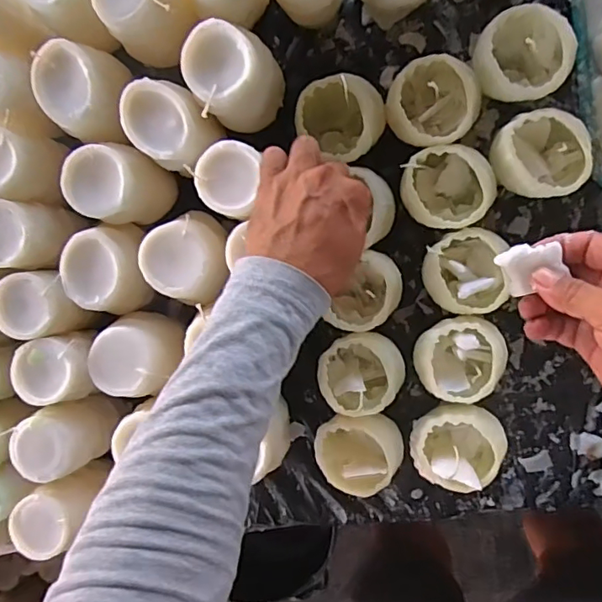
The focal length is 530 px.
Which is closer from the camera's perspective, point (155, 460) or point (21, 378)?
point (155, 460)

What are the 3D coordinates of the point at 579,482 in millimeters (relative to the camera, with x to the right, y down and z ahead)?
(261, 170, 492)

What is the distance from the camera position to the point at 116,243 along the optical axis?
0.45 metres

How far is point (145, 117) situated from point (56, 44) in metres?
0.10

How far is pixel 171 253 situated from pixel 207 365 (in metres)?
0.15

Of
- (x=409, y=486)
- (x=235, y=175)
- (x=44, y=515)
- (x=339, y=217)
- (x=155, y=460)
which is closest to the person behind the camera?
(x=155, y=460)

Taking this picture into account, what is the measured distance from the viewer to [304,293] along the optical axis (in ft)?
1.11

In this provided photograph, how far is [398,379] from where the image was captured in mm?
460

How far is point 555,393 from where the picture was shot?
493 millimetres

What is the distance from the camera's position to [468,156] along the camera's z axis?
433mm

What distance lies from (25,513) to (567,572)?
578 millimetres

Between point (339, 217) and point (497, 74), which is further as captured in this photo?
point (497, 74)

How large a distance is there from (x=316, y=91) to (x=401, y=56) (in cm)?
10.5

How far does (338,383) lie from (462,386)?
10.7 cm

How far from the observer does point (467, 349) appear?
0.44 metres

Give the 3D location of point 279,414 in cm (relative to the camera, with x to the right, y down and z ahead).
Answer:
(-1.9, 10.2, 47.2)

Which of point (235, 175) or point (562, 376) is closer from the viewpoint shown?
point (235, 175)

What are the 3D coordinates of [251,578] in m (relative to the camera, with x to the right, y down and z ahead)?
(-0.083, 0.469, 0.888)

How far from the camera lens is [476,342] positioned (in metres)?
0.44

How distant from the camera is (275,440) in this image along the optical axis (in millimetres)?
458

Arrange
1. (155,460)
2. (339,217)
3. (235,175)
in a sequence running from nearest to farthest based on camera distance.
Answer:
1. (155,460)
2. (339,217)
3. (235,175)

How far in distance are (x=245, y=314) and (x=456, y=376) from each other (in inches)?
8.72

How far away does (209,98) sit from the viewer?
423 millimetres
